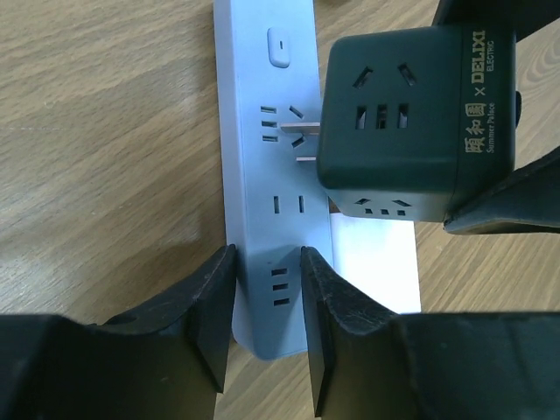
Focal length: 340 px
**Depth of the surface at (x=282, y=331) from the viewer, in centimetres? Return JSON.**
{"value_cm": 14.2}

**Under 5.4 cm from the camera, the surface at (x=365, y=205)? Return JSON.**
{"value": false}

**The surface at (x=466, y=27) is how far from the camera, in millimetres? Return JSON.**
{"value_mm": 103}

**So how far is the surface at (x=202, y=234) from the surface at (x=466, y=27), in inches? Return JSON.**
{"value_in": 5.0}

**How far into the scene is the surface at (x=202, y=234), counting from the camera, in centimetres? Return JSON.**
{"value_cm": 15.9}

